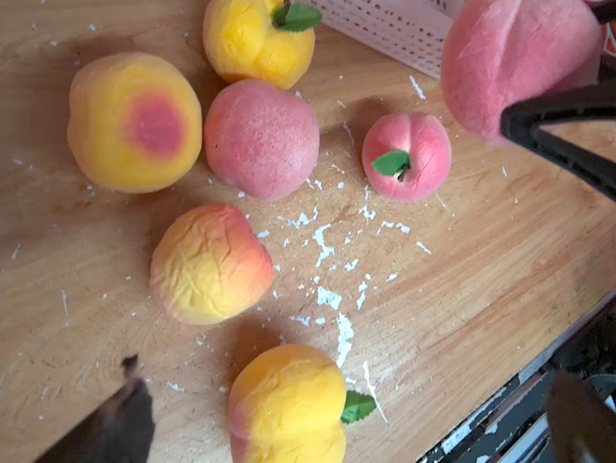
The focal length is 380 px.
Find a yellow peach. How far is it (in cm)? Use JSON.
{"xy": [213, 272], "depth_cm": 21.5}
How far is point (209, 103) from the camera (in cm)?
30.1
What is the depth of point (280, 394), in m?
0.217
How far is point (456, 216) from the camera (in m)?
0.389
